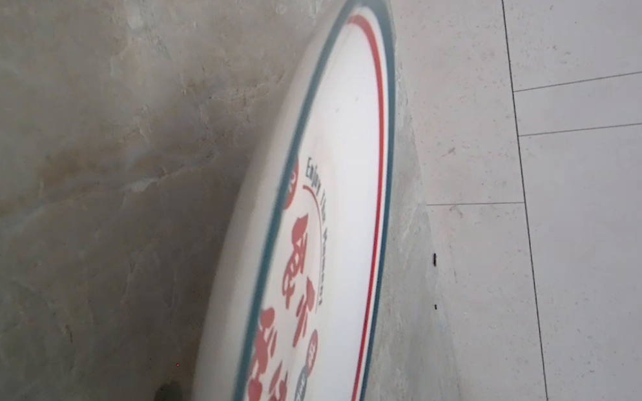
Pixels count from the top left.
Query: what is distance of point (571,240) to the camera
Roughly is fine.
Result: About 19 inches
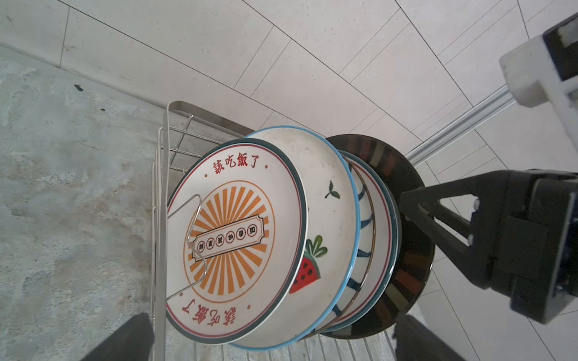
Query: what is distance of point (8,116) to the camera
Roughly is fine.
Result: About 10 inches
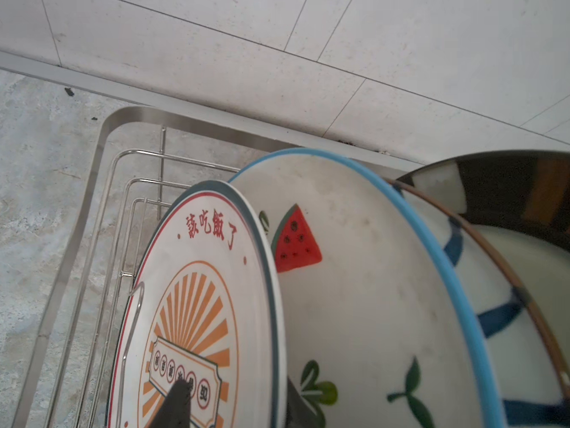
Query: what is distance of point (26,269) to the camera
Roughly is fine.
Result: About 8 inches
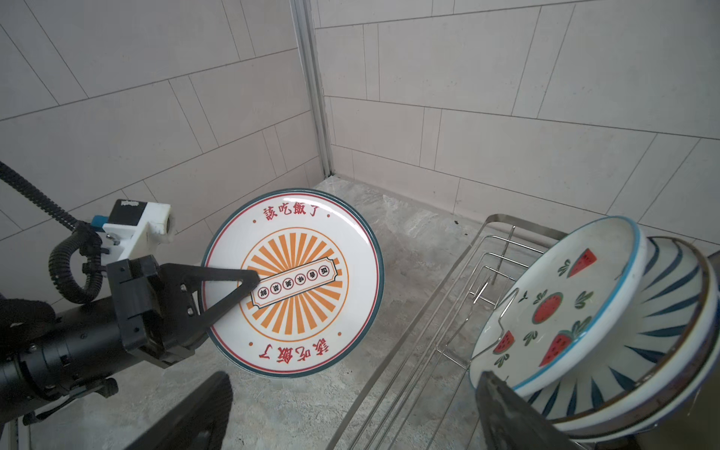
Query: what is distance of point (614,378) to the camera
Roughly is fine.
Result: About 7 inches
